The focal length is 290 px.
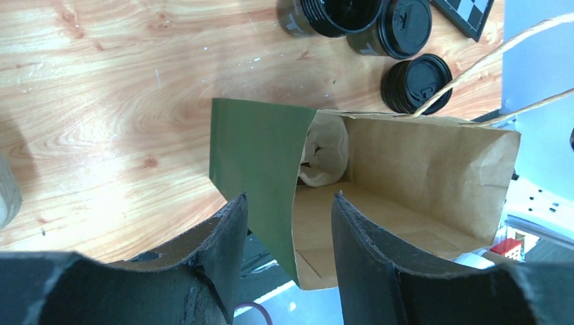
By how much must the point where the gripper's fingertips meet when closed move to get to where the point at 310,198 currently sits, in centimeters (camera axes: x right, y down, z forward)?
(2.5, 2.5, 22.8)

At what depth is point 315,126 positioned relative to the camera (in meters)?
0.438

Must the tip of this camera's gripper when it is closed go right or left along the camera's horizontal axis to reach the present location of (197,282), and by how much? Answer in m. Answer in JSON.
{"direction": "left", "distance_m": 0.020}

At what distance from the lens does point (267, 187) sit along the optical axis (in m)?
0.210

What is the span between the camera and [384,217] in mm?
327

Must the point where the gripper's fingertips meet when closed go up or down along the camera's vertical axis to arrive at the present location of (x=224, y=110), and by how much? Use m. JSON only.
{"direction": "up", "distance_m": 0.079}

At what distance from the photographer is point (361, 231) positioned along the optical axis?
94 mm

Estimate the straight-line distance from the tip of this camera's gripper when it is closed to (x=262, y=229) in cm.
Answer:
7.6

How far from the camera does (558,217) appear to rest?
0.441 meters

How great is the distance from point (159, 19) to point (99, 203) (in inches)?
9.17

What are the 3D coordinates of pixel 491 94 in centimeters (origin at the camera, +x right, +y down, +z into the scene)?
(45.8, -16.3, 66.6)

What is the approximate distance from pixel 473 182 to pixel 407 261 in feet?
0.857

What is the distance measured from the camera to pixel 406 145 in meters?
0.354

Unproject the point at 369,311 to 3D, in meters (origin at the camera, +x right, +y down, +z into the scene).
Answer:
(0.020, 0.038, 0.076)

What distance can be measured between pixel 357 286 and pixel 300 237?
16.8 centimetres

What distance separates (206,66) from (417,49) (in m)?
0.286

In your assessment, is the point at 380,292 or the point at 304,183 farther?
the point at 304,183

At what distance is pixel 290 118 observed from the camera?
7.21 inches

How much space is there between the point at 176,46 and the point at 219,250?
343 millimetres

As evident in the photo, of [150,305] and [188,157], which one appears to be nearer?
[150,305]

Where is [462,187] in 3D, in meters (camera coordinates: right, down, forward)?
(0.171, 0.023, 0.293)

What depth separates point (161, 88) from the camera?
0.360 m

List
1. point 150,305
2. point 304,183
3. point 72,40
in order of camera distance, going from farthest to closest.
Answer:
point 304,183 > point 72,40 > point 150,305

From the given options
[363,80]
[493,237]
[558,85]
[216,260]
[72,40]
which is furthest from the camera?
[558,85]

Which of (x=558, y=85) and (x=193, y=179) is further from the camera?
(x=558, y=85)

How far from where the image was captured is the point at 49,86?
12.23 inches

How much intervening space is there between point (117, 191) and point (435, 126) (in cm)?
38.5
